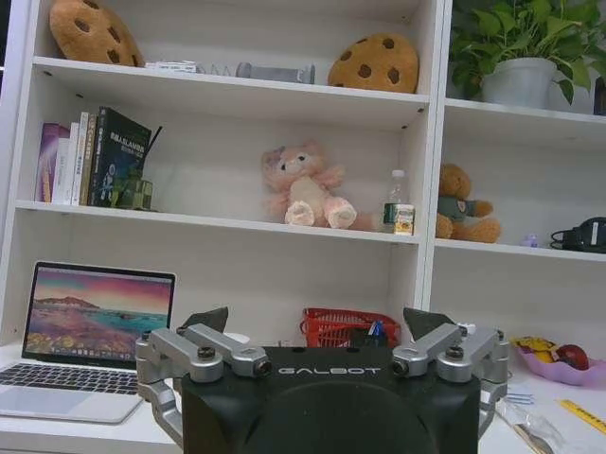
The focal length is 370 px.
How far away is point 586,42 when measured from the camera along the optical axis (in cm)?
100.4

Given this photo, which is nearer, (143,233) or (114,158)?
(114,158)

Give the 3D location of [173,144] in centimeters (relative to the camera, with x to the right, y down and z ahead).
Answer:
(-37.6, -26.0, 111.6)

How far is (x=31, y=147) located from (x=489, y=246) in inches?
44.88

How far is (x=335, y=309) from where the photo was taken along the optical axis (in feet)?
3.633

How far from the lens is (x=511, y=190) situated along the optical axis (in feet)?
3.759

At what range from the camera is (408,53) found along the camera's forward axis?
38.64 inches

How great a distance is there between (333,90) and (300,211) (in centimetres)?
30.3

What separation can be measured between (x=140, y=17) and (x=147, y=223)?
0.620m

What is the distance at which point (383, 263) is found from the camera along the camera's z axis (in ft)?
3.683

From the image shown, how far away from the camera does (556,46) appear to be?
0.930 metres

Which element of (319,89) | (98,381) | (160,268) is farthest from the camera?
(160,268)

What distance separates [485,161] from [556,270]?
40.6 centimetres

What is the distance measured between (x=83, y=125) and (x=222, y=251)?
0.488 meters

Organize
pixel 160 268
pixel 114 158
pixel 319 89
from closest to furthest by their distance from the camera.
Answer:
pixel 319 89, pixel 114 158, pixel 160 268

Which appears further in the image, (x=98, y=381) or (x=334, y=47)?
(x=334, y=47)

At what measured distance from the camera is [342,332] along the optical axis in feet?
3.066

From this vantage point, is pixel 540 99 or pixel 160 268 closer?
pixel 540 99

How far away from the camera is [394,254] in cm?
108.5

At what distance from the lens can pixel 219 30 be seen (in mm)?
1107

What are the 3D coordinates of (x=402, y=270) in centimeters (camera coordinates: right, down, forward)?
(27.9, 10.7, 99.2)

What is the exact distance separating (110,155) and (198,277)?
413mm

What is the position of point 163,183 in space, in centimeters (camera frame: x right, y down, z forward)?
(-40.6, -14.2, 111.1)
